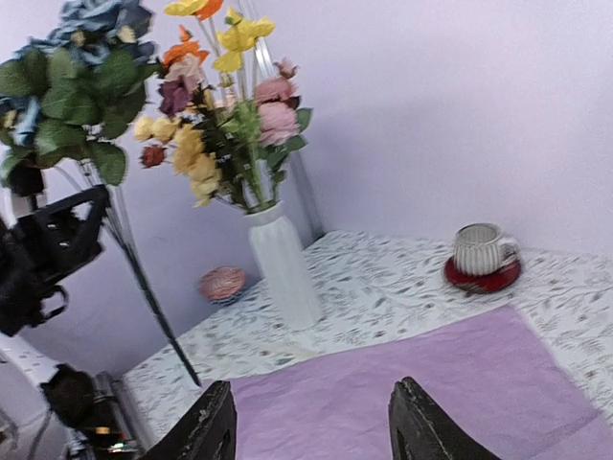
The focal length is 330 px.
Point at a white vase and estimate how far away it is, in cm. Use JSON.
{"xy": [273, 235], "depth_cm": 52.3}
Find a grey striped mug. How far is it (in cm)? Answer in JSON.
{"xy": [484, 249], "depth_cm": 51.1}
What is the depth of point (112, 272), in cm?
63.3
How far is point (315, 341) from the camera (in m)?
0.552
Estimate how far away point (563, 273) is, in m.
0.472
